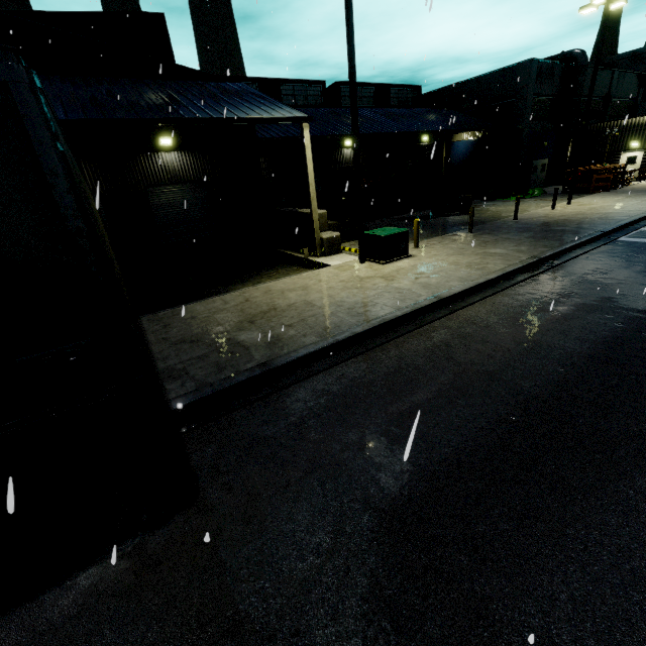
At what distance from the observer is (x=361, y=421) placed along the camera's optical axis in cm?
506

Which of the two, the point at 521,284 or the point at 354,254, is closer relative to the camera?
the point at 521,284

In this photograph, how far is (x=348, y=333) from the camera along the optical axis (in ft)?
23.6

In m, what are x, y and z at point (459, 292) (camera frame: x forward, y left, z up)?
(8.84, -3.74, 0.84)

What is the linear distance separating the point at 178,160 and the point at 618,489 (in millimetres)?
19183

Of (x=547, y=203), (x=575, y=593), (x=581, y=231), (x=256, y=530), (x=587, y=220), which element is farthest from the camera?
(x=547, y=203)

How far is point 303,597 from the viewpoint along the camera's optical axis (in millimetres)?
3023

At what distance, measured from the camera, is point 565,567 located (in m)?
3.02

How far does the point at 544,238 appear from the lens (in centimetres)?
1319

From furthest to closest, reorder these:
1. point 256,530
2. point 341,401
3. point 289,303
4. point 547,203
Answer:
point 547,203 → point 289,303 → point 341,401 → point 256,530

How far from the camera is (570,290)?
8852mm

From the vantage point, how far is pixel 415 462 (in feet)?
14.0

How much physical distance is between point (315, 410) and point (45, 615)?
3.68 metres

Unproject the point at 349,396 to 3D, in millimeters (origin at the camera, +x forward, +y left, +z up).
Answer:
(5656, -468, -1281)

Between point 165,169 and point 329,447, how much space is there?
16.7 metres

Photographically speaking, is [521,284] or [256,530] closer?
[256,530]

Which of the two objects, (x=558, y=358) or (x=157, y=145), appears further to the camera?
(x=157, y=145)

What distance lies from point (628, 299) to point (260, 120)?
12687 mm

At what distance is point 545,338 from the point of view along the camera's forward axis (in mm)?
6719

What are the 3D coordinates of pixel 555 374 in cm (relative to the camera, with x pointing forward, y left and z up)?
(561, -404, -90)

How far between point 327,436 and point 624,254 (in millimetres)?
12725

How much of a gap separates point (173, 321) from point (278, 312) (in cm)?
298

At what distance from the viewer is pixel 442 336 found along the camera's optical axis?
23.7 ft
